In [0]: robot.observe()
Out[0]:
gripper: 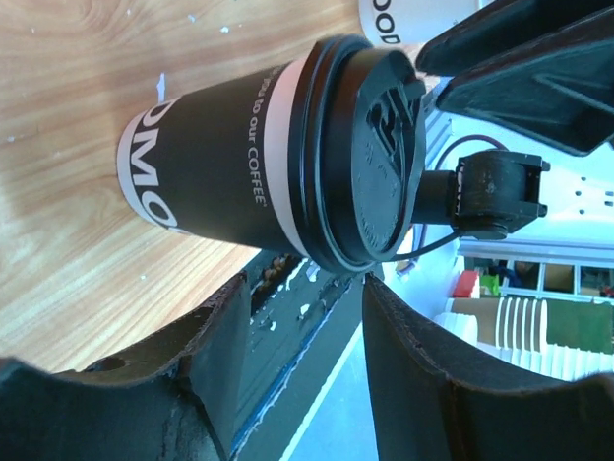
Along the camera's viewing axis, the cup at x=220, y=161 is 14.6 centimetres out.
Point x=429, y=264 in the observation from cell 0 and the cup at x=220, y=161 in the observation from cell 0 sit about 55.4 centimetres from each other.
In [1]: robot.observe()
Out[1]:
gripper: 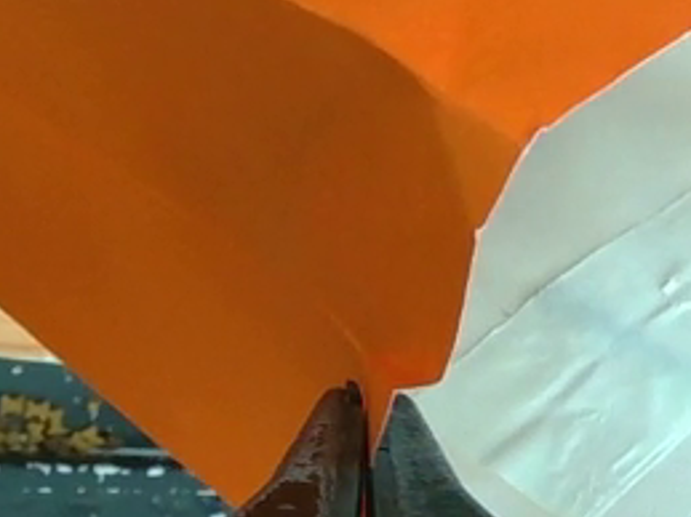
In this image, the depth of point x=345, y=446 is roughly 12.1 centimetres.
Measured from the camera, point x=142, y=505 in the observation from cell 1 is 44.6 centimetres away.
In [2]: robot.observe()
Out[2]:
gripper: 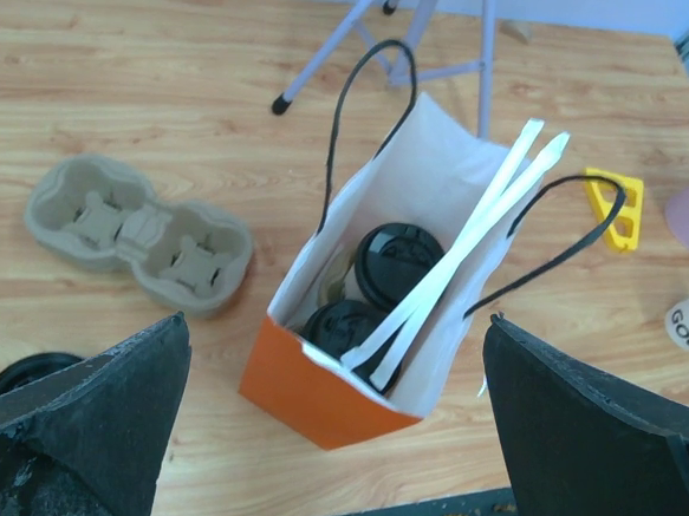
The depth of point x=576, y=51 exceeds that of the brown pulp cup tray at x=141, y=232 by 38.5 centimetres.
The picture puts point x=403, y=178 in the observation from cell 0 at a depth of 17.0 centimetres.
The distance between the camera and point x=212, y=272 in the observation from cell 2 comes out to 53.9 centimetres.
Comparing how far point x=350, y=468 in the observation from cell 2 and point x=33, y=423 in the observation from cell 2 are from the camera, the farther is point x=350, y=468 in the observation from cell 2.
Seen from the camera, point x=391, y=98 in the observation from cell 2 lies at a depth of 73.2 centimetres.
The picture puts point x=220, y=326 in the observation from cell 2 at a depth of 54.3 centimetres.
